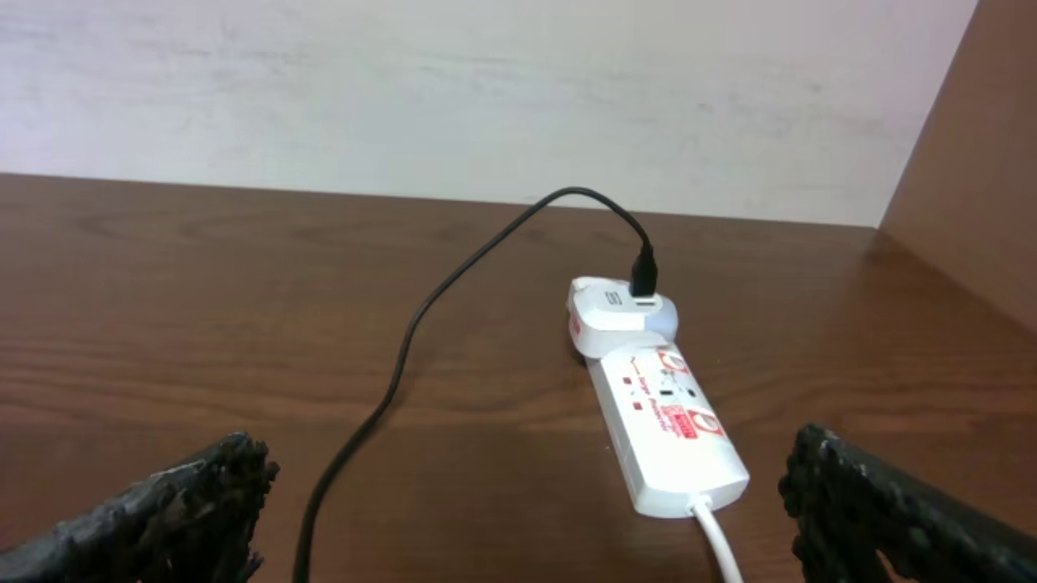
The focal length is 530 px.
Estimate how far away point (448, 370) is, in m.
0.363
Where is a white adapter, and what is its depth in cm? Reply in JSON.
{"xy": [686, 472], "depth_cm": 27.5}
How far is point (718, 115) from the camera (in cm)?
59.2
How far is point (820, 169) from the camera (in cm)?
63.6
